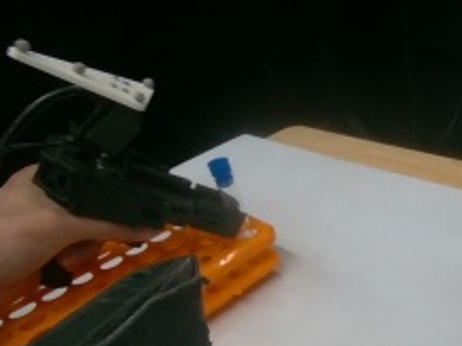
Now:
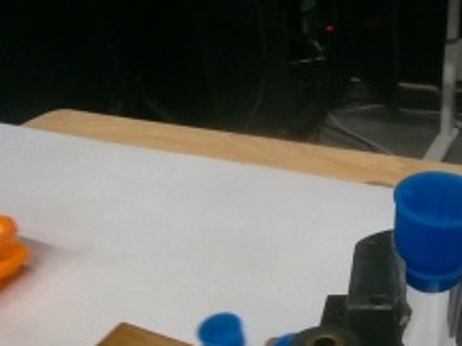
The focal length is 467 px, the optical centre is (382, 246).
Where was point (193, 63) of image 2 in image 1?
[396, 86]
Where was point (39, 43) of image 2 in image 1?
[274, 68]
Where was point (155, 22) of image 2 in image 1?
[368, 49]
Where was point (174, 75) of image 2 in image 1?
[376, 98]
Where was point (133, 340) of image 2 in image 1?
out of view
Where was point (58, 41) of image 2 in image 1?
[289, 66]
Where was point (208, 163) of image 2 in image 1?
[435, 188]
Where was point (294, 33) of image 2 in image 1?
out of view
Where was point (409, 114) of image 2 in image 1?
out of view
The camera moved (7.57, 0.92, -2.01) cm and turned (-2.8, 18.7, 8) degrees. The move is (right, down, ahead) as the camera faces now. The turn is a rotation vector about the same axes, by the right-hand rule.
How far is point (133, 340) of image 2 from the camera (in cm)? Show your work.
In image 1: out of view, so can't triangulate
Estimated depth ≈ 21.8 cm
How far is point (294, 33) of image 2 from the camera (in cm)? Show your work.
In image 1: out of view, so can't triangulate
Estimated depth ≈ 188.8 cm
